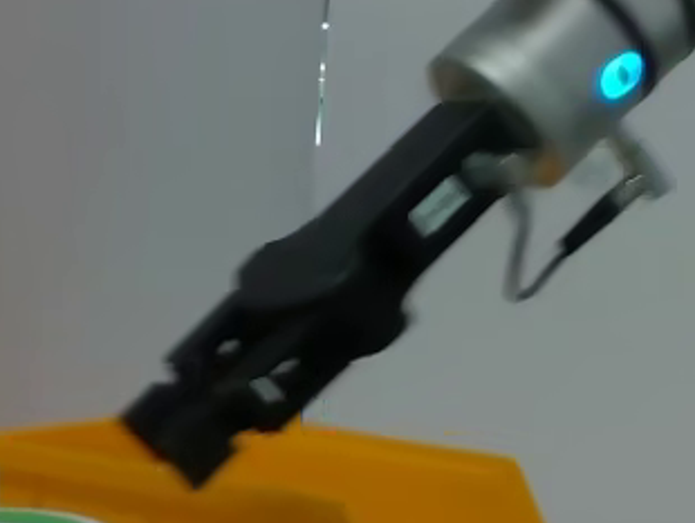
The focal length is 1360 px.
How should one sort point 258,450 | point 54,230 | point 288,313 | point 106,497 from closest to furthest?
point 288,313 → point 106,497 → point 258,450 → point 54,230

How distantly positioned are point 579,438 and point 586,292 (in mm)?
99

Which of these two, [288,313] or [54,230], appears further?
[54,230]

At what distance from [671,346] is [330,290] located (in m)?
0.520

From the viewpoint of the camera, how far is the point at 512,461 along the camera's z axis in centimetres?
58.7

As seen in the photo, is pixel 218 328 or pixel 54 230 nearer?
pixel 218 328

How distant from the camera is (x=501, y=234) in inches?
37.09

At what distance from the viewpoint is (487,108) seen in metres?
0.445

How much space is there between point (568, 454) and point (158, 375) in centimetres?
28.7

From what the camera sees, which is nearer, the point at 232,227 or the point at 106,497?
the point at 106,497

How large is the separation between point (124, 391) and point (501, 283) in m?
0.281

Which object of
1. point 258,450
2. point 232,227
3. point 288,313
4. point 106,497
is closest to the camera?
point 288,313

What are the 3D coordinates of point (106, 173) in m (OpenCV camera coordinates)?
(-0.137, -0.050, 0.776)

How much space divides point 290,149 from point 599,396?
0.890ft

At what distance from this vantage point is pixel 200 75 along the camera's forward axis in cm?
85.1

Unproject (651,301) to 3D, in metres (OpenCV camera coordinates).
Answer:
(0.201, 0.027, 0.903)

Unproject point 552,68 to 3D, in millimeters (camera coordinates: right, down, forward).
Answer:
(66, -63, 442)

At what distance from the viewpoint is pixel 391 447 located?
0.618m

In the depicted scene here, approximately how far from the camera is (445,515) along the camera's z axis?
0.601 meters

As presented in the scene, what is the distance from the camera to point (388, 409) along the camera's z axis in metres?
0.970

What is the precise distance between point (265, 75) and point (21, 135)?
24.2 cm

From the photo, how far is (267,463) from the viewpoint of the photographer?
0.644 m

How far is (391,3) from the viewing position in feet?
3.179
